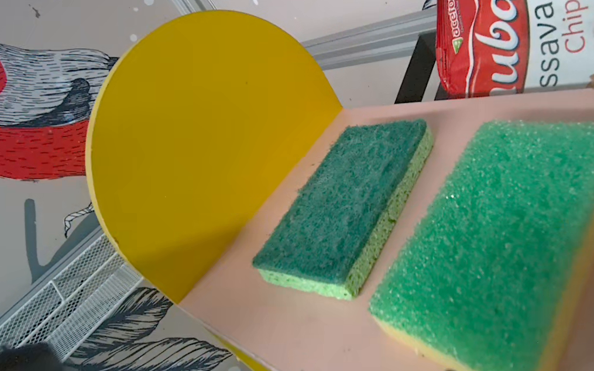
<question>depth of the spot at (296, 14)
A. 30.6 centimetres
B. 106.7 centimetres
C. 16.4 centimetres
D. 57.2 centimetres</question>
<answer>D.</answer>
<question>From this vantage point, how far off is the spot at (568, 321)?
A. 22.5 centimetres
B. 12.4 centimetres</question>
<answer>B.</answer>
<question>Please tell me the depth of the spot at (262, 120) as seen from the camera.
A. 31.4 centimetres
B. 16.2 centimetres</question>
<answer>A.</answer>
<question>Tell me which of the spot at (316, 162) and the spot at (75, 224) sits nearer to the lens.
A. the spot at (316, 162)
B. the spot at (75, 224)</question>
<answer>A.</answer>
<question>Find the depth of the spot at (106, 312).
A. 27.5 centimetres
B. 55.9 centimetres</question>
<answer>B.</answer>
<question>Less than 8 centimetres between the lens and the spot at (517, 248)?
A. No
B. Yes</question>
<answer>A.</answer>
